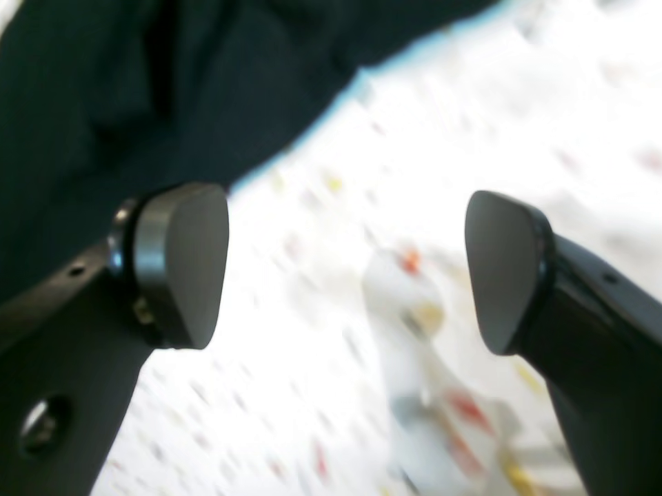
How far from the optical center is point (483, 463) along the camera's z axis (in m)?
0.142

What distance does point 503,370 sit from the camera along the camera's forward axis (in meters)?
0.139

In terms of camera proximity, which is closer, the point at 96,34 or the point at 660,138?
the point at 660,138

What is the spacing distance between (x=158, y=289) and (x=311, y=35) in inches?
6.56

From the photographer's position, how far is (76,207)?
360 mm

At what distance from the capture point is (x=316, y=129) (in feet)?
0.626

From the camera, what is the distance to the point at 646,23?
114mm

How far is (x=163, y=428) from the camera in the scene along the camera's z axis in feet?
0.919

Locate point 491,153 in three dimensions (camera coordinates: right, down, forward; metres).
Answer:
(0.061, -0.036, 0.142)

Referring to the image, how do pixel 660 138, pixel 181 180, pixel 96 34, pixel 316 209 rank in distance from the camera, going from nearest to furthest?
pixel 660 138
pixel 316 209
pixel 181 180
pixel 96 34

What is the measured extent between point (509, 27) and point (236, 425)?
24.4cm

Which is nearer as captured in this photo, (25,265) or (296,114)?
(296,114)

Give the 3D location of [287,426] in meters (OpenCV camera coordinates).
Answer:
(-0.023, 0.097, 0.204)

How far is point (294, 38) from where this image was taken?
19.8 centimetres

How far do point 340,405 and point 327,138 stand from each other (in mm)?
131

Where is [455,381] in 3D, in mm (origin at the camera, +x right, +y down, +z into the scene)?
(50, 53, 149)

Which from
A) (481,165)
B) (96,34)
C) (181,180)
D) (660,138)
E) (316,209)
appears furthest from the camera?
(96,34)

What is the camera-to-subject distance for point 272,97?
0.208 metres

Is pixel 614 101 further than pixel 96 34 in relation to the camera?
No

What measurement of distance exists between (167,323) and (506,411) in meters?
0.123

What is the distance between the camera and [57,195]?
1.244 feet

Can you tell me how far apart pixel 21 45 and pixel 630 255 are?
59.9 cm

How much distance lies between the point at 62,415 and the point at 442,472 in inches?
5.56
